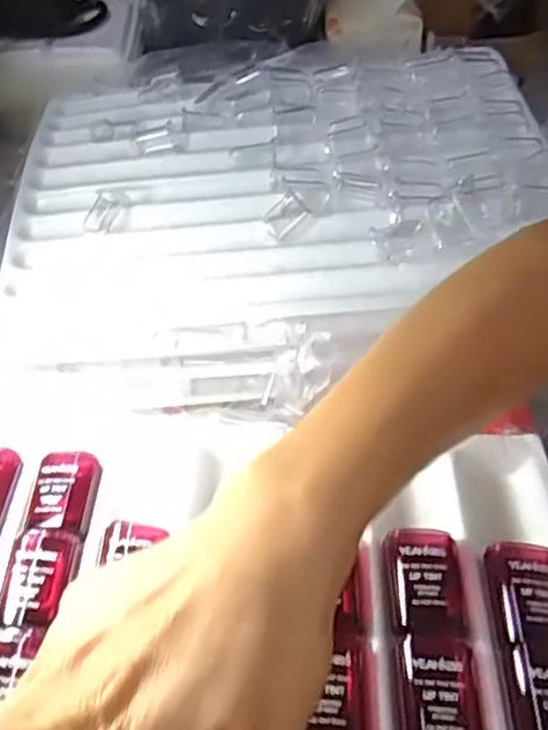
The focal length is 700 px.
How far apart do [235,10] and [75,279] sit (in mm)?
306

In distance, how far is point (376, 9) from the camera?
2.108 ft

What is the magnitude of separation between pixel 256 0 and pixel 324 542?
0.528m

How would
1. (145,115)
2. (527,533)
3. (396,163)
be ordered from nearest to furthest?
(527,533) → (396,163) → (145,115)

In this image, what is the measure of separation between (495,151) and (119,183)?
0.270 m

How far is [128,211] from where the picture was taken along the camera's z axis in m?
0.487

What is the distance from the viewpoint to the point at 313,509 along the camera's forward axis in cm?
21.8

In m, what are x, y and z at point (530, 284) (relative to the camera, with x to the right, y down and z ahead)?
(0.106, -0.035, 0.296)

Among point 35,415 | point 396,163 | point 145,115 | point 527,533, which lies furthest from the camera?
point 145,115

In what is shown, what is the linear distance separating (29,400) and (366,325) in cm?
21.8

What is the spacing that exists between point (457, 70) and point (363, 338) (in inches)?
10.48

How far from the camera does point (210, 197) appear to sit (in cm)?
49.8

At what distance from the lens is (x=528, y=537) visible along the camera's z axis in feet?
1.125

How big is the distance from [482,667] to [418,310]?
14.2 cm

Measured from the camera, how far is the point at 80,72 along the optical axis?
23.94 inches

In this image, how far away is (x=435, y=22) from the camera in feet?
4.895

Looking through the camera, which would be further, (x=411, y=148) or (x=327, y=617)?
(x=411, y=148)

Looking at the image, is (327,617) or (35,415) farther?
(35,415)

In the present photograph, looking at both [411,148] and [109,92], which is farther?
[109,92]

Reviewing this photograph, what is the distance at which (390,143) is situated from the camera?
0.503m

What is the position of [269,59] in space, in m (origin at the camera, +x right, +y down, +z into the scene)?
(-0.004, -0.278, 0.608)

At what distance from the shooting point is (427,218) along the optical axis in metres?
0.462

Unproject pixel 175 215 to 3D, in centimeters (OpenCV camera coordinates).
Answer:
(-7.1, -10.8, 48.9)
